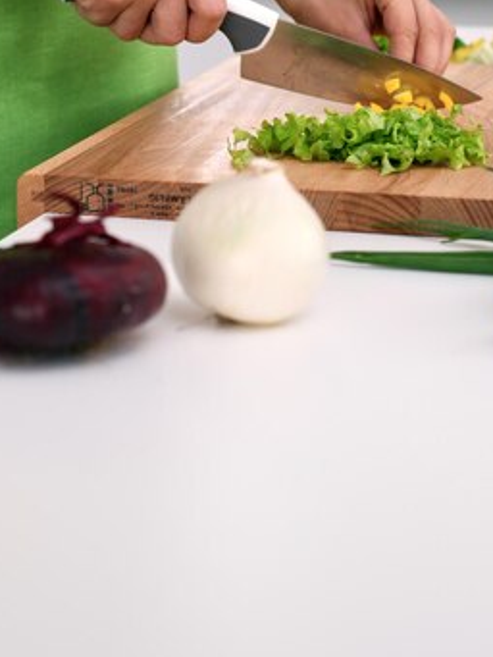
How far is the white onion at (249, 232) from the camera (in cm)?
85.5
